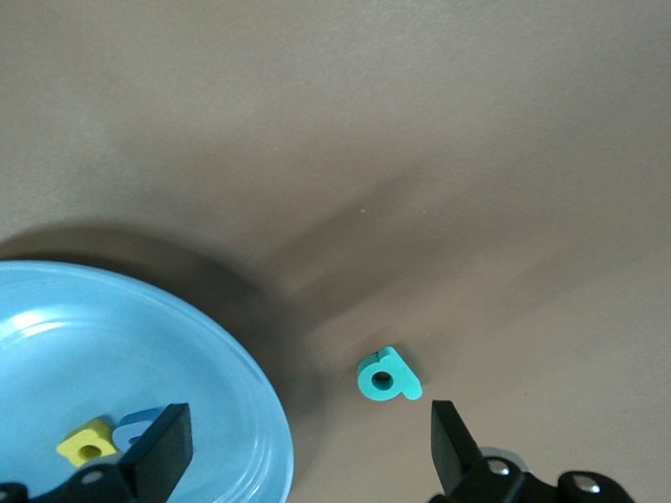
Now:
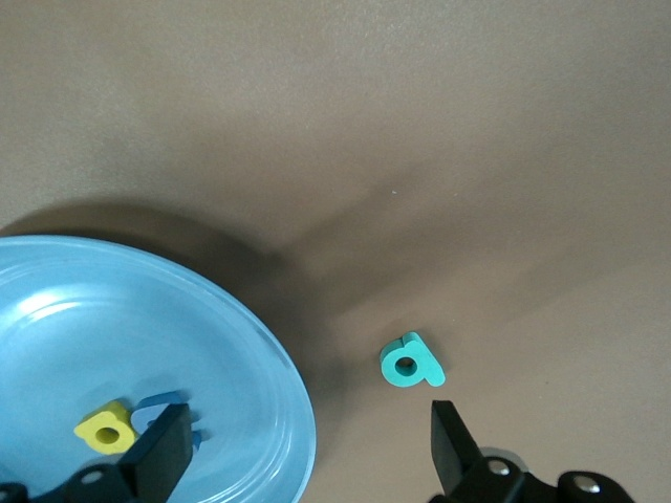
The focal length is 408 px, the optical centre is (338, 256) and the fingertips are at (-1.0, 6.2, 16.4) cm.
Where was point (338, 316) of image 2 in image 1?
[313, 333]
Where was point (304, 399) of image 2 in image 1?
[280, 414]
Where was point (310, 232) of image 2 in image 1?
[285, 249]
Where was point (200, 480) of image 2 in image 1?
[186, 494]
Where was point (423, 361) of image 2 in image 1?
[399, 375]
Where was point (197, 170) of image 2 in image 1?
[169, 193]
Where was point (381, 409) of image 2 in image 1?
[359, 422]
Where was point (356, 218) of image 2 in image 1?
[332, 234]
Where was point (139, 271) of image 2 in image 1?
[116, 293]
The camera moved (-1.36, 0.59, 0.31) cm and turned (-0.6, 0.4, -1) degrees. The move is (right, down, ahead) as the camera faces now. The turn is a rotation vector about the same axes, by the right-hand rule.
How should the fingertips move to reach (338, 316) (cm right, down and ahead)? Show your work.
Match in image 1: (313, 333)
Lens distortion: small
Without the rotation = (313, 333) rotated by (0.6, -0.4, 1) degrees = (309, 328)
Disparity in x = 309 - 338 = -29 px
Pixels from centre = 309 - 338 = -29 px
Depth = (focal length · move right - pixels from centre · move ahead) / disparity = (408 · (-1.36) - (-29) · 0.31) / (-29) = (-554.88 - (-8.99)) / (-29) = -545.89 / (-29) = 18.8 cm
Right of the camera = (x - centre x) · depth / focal length = (338 - 338) · 18.8 / 408 = 0.0 cm
Down from the camera = (y - centre y) · depth / focal length = (316 - 256) · 18.8 / 408 = 2.8 cm
From the fingertips = (right, down, depth) - fingertips = (0.0, 2.8, 18.8) - (-1.0, 6.2, 16.4) = (1.0, -3.4, 2.4) cm
Would closing now pinch that exact spot? no
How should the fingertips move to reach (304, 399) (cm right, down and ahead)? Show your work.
Match in image 1: (280, 414)
Lens distortion: small
Without the rotation = (280, 414) rotated by (0.6, -0.4, 1) degrees = (275, 408)
Disparity in x = 275 - 304 = -29 px
Pixels from centre = 275 - 338 = -63 px
Depth = (focal length · move right - pixels from centre · move ahead) / disparity = (408 · (-1.36) - (-63) · 0.31) / (-29) = (-554.88 - (-19.53)) / (-29) = -535.35 / (-29) = 18.5 cm
Right of the camera = (x - centre x) · depth / focal length = (304 - 338) · 18.5 / 408 = -1.5 cm
Down from the camera = (y - centre y) · depth / focal length = (399 - 256) · 18.5 / 408 = 6.5 cm
From the fingertips = (right, down, depth) - fingertips = (-1.5, 6.5, 18.5) - (-1.0, 6.2, 16.4) = (-0.5, 0.3, 2.1) cm
Would closing now pinch that exact spot? no
